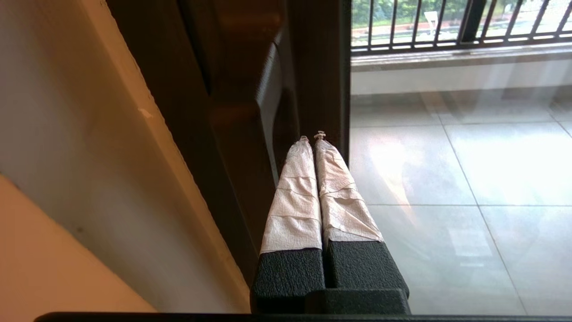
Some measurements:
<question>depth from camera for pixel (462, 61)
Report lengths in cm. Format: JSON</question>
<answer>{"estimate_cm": 144.8}</answer>
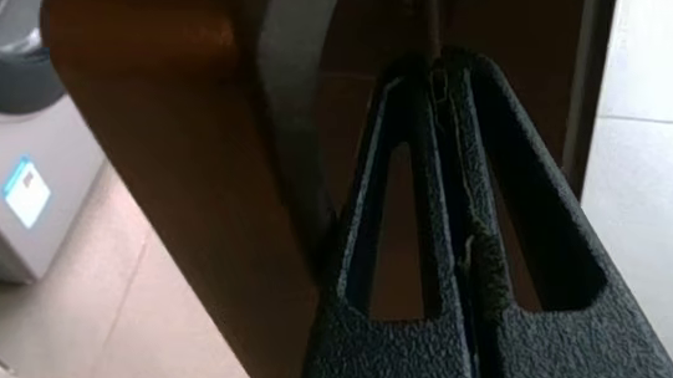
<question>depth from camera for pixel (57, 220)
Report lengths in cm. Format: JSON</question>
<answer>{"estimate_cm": 119.1}</answer>
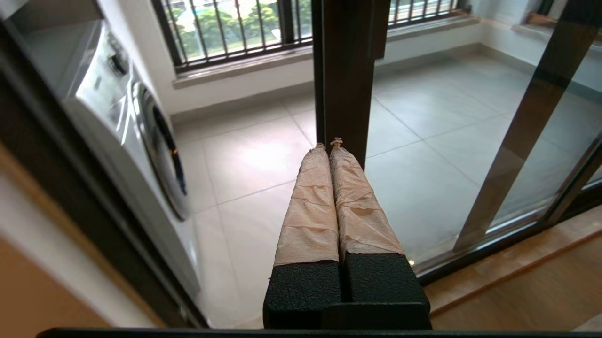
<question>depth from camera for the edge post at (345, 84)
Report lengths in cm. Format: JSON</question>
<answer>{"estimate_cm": 43.1}</answer>
